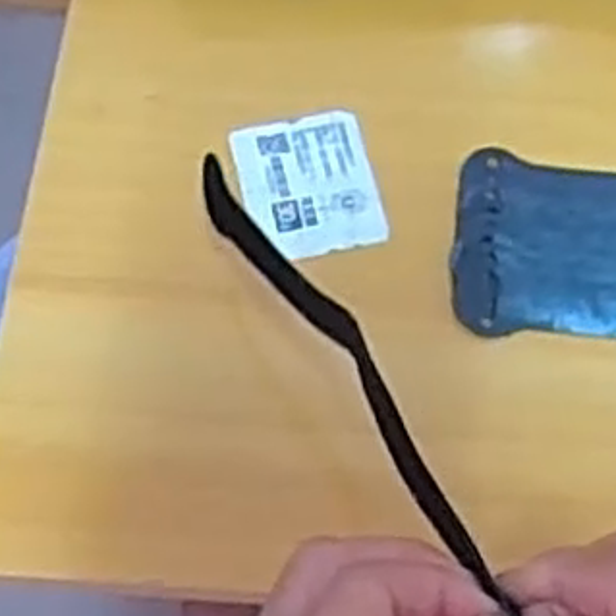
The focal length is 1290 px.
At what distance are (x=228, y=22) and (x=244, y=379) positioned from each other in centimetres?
15.0

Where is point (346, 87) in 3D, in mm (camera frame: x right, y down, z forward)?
(15, -85, 501)

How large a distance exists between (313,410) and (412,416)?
0.035 meters

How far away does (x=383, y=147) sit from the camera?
1.605 feet

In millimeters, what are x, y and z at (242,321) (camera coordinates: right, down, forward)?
(-23, 5, 468)

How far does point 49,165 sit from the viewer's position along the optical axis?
488 millimetres

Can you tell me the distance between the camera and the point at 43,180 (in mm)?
484

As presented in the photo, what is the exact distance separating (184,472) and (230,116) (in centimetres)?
14.1

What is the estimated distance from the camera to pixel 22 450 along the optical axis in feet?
1.441

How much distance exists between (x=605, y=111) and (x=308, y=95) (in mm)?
116

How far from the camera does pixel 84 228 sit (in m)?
0.475

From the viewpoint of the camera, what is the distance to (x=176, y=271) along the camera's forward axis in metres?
0.472

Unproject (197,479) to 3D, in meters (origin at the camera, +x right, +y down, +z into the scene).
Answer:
(-0.037, 0.058, 0.442)

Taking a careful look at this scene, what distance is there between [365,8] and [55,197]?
5.66 inches

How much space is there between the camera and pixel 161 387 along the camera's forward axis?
45.6 centimetres

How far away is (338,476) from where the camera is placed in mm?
443

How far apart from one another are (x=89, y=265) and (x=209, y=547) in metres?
0.112

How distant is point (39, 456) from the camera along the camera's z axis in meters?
0.439
